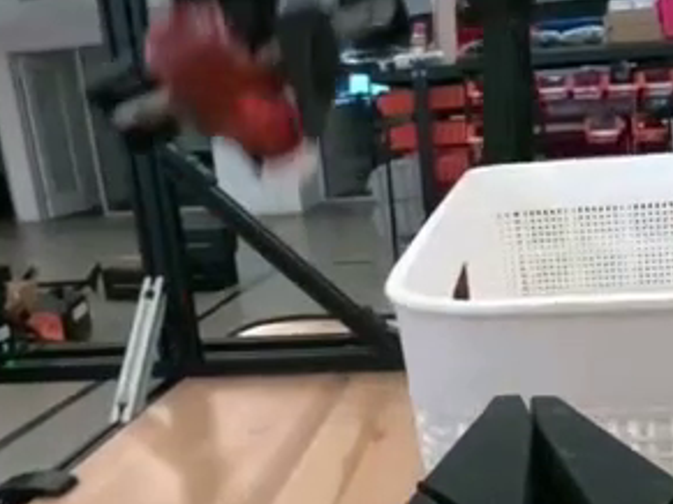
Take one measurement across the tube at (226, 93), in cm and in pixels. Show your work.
True span ≈ 9.8 cm
Edge pixels: (162, 20), (283, 157)
Span in the image = sqrt((283 - 162)^2 + (157 - 20)^2) = 183 px
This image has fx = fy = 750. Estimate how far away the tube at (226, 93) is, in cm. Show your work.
Distance from the camera = focal length * true span / span in the image = 750 * 9.8 / 183 = 40.2 cm
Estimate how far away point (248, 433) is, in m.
0.630
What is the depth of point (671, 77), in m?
2.086
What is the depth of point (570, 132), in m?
2.242
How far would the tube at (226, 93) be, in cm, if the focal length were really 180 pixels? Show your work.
Distance from the camera = focal length * true span / span in the image = 180 * 9.8 / 183 = 9.6 cm
